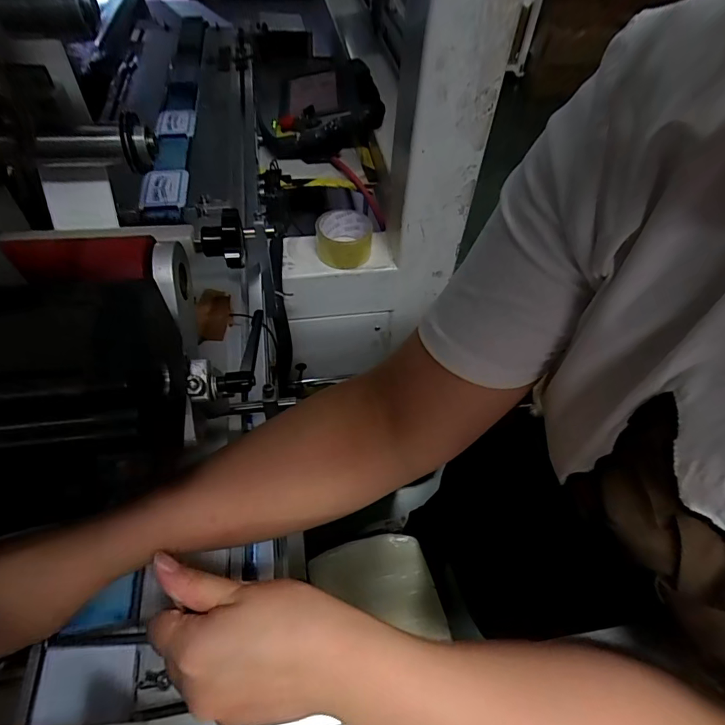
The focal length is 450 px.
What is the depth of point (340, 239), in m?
0.68
